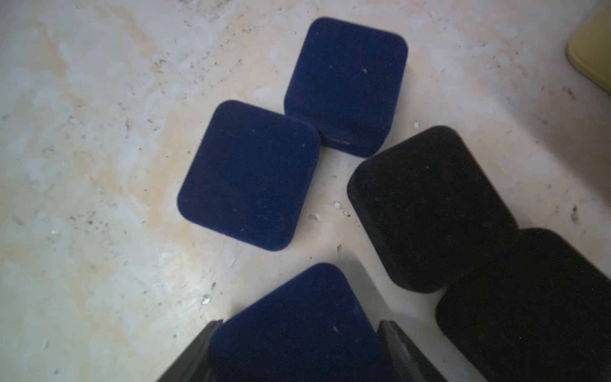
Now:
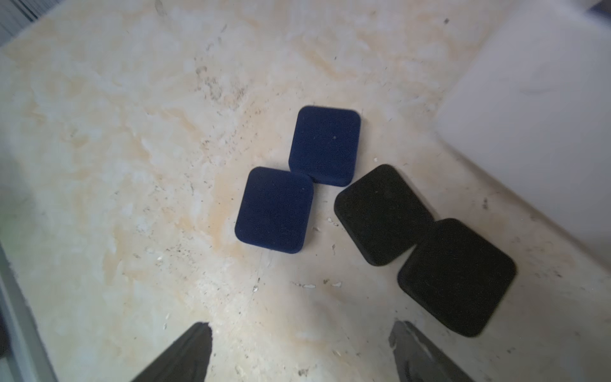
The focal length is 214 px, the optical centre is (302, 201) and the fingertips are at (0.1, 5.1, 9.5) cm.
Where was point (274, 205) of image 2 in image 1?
[250, 166]
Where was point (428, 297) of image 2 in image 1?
[499, 359]
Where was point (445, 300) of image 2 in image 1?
[532, 369]
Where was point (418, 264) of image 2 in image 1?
[489, 298]
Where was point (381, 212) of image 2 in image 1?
[431, 201]
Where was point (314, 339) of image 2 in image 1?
out of view
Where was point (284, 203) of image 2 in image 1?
[268, 165]
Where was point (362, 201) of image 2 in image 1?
[401, 179]
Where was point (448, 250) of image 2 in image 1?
[539, 282]
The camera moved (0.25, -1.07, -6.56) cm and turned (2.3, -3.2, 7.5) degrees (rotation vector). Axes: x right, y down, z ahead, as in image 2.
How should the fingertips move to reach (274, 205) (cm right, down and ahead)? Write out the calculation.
Same point in image 1: (250, 166)
Lens distortion: small, but non-square pixels can throw off triangulation
Depth ≈ 16.4 cm
Right of the camera = (x - centre x) × depth / focal length = (274 - 302) × 16.4 / 214 = -2.1 cm
Down from the camera = (y - centre y) × depth / focal length = (205 - 201) × 16.4 / 214 = 0.3 cm
From the fingertips = (right, down, depth) - fingertips = (-2.1, 0.3, 16.4) - (0.1, 5.1, 9.5) = (-2.2, -4.8, 6.9) cm
Would closing now pinch that exact spot? no
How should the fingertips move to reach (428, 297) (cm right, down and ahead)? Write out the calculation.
Same point in image 1: (499, 359)
Lens distortion: small
Corrected for the turn = (499, 359) rotated by (-2.3, 3.2, -7.5) degrees = (551, 352)
Shift in x = 551 - 428 = 123 px
Pixels from centre = 551 - 302 = 249 px
Depth = (focal length × move right - pixels from centre × move ahead) / shift = (214 × 0.25 - 249 × (-6.56)) / 123 = (53.5 - (-1633.44)) / 123 = 1686.94 / 123 = 13.7 cm
Right of the camera ≈ 8.1 cm
Down from the camera ≈ 5.7 cm
From the fingertips = (right, down, depth) - fingertips = (8.1, 5.7, 13.7) - (0.1, 5.1, 9.5) = (8.0, 0.6, 4.2) cm
Would closing now pinch that exact spot? no
